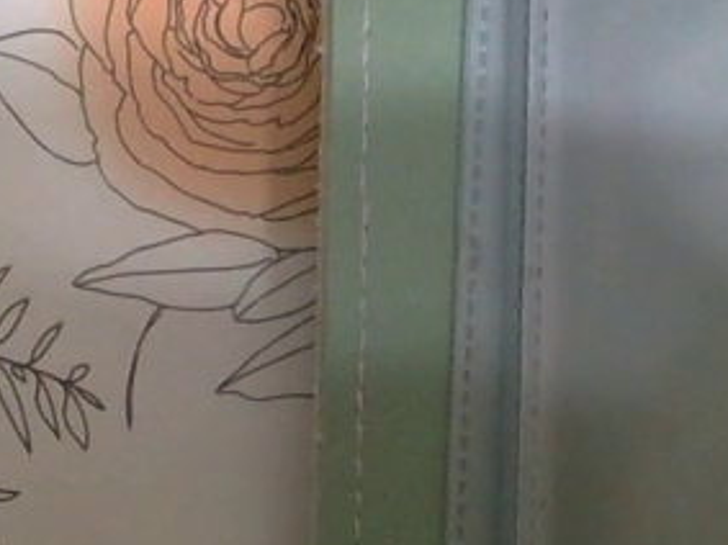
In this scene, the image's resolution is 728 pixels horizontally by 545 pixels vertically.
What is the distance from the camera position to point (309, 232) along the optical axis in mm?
99

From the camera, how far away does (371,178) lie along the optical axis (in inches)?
3.62

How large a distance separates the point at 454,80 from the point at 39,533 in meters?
0.058

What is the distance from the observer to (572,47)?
92 millimetres

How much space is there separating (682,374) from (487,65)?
0.110 ft

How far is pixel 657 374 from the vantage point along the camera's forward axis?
0.315ft

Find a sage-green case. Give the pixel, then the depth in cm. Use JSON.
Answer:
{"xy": [397, 425], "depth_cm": 9.4}

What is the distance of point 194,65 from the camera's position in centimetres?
9.7

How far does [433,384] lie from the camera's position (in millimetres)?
94

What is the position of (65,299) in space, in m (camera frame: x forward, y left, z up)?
(0.095, 0.029, -0.003)

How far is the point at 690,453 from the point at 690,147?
0.028 m

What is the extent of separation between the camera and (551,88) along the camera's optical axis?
3.61 inches

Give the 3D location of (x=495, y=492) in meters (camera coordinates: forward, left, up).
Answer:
(0.095, -0.012, -0.020)

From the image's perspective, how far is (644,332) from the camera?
0.095m
